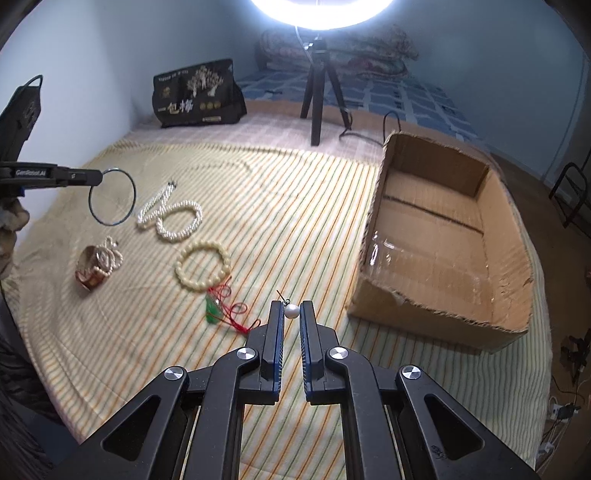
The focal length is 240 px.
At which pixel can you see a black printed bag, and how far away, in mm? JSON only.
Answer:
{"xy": [198, 94], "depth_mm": 422}

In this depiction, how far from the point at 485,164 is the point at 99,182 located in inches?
19.57

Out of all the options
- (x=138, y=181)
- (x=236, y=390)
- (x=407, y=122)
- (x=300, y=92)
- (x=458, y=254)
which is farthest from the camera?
(x=300, y=92)

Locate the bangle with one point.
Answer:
(112, 195)

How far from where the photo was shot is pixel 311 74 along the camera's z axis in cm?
36.0

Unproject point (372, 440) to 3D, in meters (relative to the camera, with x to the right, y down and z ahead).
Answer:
(0.019, 0.049, 0.040)

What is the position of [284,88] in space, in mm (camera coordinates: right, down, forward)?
(-33, -510, 672)

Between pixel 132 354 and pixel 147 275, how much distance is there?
0.089 m

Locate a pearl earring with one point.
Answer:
(292, 309)

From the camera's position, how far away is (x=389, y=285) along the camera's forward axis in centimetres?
20.1

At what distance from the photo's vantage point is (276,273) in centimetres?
22.1

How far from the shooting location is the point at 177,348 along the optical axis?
6.78 inches

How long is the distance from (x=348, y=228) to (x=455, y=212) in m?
0.160

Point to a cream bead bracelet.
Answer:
(202, 265)

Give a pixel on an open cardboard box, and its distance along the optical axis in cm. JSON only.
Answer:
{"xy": [441, 238], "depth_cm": 23.9}

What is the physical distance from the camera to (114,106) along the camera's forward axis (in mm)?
420

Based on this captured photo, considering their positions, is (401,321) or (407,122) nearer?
(401,321)

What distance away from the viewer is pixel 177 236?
0.812 feet

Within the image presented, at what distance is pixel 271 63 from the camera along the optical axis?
938 millimetres

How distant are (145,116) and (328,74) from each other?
561 millimetres

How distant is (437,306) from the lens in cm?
18.4

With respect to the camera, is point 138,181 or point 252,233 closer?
point 252,233

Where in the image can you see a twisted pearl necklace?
(170,220)
